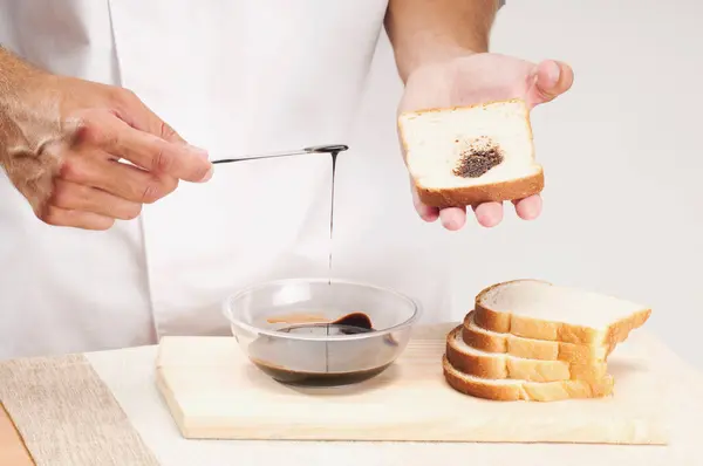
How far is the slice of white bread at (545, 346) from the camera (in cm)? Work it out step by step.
Endpoints: (461, 325), (604, 361)
Physical span ≈ 10.2 cm
Apparent span = √((604 − 461)² + (361 − 325)²) = 147 px
Focal length ≈ 1830 px
Depth = focal length × physical span / apparent span = 1830 × 10.2 / 147 = 127.0 cm
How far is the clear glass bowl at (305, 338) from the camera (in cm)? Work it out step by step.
Endpoints: (224, 312), (419, 312)
Physical span ≈ 13.7 cm
Apparent span = 419 − 224 = 195 px
Depth = focal length × physical span / apparent span = 1830 × 13.7 / 195 = 128.6 cm
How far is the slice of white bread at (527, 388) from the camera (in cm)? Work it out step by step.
Endpoints: (443, 375), (610, 394)
Physical span ≈ 11.5 cm
Apparent span = √((610 − 443)² + (394 − 375)²) = 168 px
Depth = focal length × physical span / apparent span = 1830 × 11.5 / 168 = 125.3 cm
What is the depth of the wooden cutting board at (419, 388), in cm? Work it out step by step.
Endpoints: (155, 381), (663, 388)
Physical span ≈ 34.0 cm
Apparent span = √((663 − 155)² + (388 − 381)²) = 508 px
Depth = focal length × physical span / apparent span = 1830 × 34.0 / 508 = 122.5 cm
